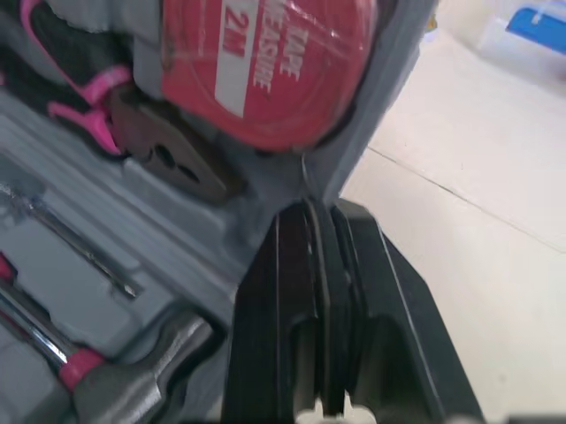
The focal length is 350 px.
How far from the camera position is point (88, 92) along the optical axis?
10.9 cm

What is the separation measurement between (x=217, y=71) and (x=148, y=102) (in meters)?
0.040

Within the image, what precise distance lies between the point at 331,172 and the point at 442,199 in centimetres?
17.8

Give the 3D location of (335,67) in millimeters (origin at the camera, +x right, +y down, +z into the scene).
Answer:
(9, -26, 61)

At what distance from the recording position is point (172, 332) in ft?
0.341

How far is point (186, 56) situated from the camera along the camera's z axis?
0.077 metres

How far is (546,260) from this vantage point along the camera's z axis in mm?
209

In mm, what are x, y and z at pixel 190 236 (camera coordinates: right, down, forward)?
(-32, 7, 119)

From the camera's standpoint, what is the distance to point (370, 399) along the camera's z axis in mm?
62

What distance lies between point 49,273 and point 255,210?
0.248ft

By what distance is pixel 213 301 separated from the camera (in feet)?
0.361

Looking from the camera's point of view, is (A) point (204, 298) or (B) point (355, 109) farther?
(A) point (204, 298)

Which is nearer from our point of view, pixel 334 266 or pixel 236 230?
pixel 334 266

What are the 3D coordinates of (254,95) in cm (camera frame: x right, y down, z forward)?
(-0.6, -2.4, 7.1)

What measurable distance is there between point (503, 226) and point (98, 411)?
23.5 cm

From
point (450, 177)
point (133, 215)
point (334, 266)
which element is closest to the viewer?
point (334, 266)

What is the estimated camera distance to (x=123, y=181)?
12.8cm

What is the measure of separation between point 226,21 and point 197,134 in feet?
0.128

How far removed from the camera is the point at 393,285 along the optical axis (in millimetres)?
60

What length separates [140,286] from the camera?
11.7 cm

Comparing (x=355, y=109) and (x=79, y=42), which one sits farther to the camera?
(x=79, y=42)

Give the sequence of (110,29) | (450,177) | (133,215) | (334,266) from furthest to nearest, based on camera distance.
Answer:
(450,177) > (133,215) > (110,29) > (334,266)
